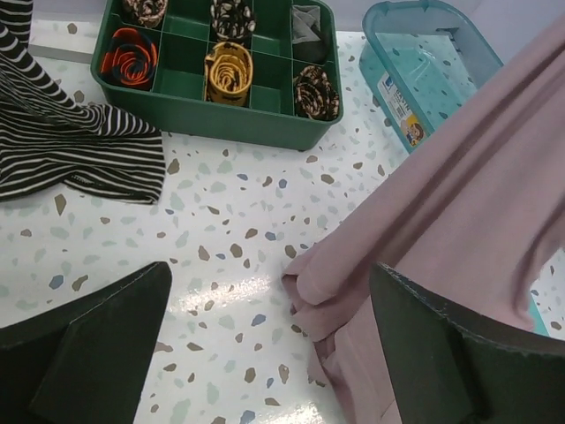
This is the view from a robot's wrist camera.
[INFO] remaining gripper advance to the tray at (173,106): 28.8 cm
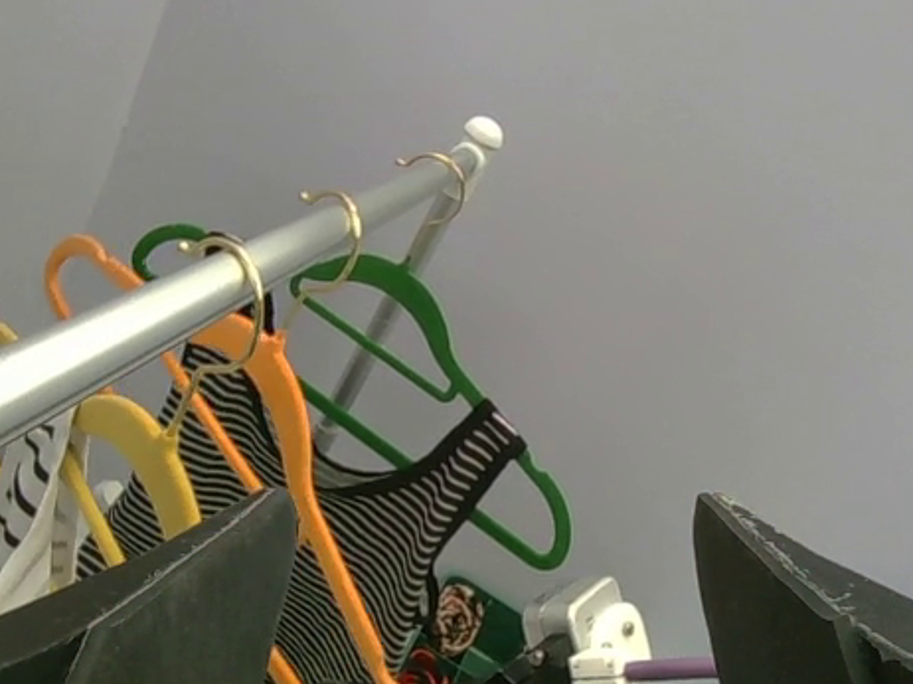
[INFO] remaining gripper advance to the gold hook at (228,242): 13.1 cm
